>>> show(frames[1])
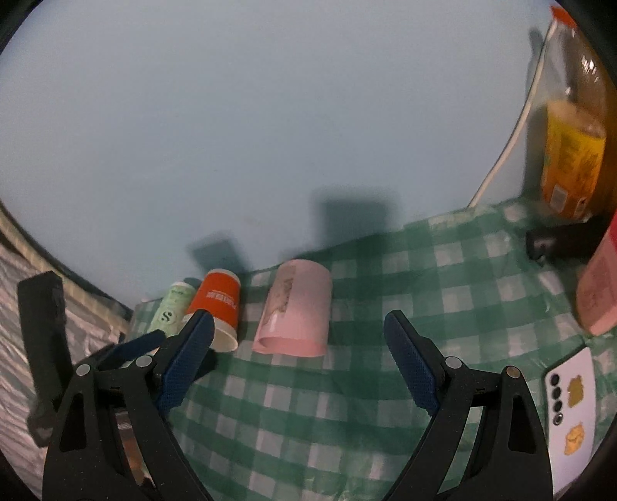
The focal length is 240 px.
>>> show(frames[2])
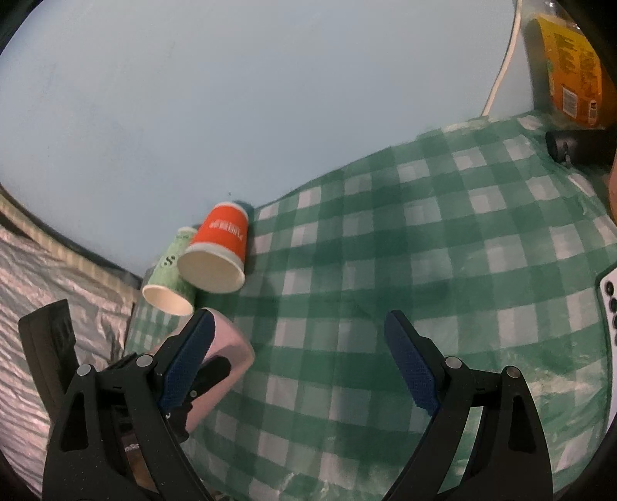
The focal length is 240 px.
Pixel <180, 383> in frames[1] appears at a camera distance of 7.1 centimeters.
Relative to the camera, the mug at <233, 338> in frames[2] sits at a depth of 17.5 centimeters.
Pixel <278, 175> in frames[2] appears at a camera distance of 31.7 centimeters.
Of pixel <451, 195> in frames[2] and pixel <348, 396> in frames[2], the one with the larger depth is pixel <451, 195> in frames[2].
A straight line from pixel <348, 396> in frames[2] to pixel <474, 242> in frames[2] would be 16.3 centimeters long.
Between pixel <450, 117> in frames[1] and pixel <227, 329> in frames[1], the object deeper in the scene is pixel <227, 329> in frames[1].
